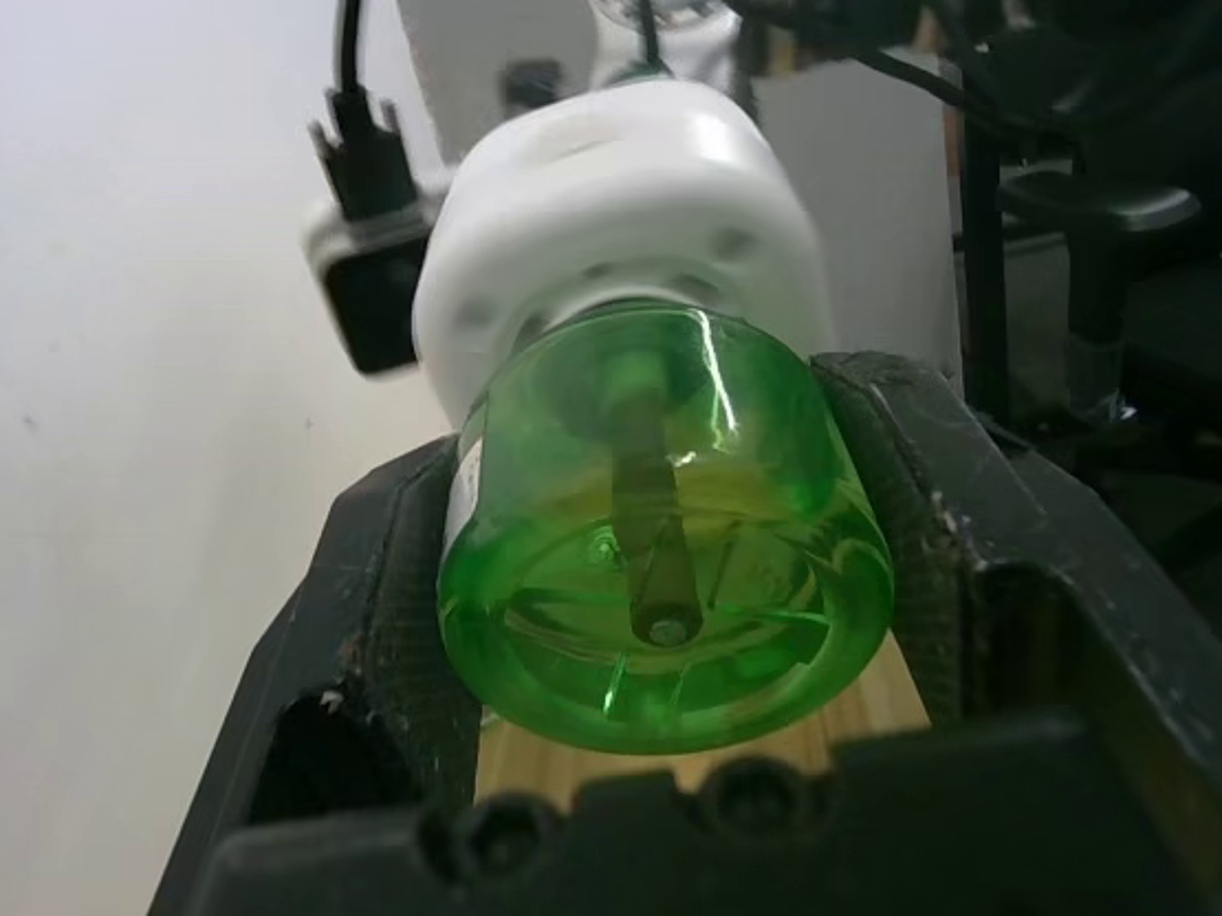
The true width of the green bottle is 1.6 in.
The photo places the green bottle at a depth of 3.2 in.
